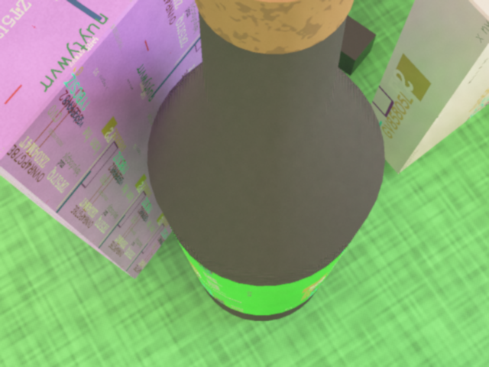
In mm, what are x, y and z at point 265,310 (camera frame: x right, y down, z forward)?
(10, 61, 327)

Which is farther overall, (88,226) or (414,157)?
(414,157)

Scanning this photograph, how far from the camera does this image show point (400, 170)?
1.325 feet

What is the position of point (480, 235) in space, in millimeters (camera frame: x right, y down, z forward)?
(138, 30, 398)

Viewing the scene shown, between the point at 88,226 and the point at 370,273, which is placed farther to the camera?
the point at 370,273

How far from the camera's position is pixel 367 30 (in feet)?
1.351

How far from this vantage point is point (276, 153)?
0.546 feet

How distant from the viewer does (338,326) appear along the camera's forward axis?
38.5 cm

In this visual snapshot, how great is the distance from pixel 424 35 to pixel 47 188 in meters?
0.165

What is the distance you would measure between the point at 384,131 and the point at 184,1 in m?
0.191

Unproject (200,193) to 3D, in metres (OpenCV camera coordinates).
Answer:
(-0.012, 0.003, 0.189)

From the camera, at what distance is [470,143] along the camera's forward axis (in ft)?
1.357

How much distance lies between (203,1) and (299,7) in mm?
18

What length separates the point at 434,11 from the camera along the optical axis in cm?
26.7

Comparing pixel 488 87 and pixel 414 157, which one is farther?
pixel 414 157

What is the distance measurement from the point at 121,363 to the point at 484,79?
9.57 inches

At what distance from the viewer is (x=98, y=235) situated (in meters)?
0.290

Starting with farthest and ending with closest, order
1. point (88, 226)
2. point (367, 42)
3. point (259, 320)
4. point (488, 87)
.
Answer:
point (367, 42) → point (259, 320) → point (488, 87) → point (88, 226)

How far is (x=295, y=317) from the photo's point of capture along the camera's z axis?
0.387 m

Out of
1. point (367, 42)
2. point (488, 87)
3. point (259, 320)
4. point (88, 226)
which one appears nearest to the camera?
point (88, 226)

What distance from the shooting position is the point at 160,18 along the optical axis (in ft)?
0.710

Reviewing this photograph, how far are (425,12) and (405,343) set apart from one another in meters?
0.193

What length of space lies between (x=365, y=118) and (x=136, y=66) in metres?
0.077
